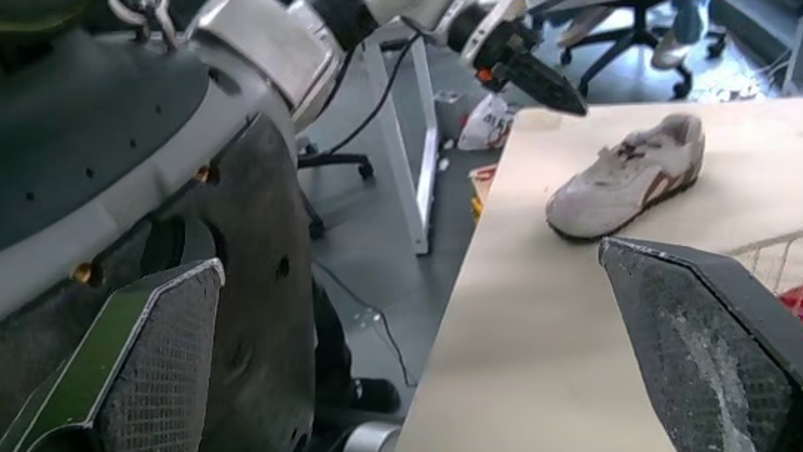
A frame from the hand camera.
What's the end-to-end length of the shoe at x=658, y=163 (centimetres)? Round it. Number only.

15

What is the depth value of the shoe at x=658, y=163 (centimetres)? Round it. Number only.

50

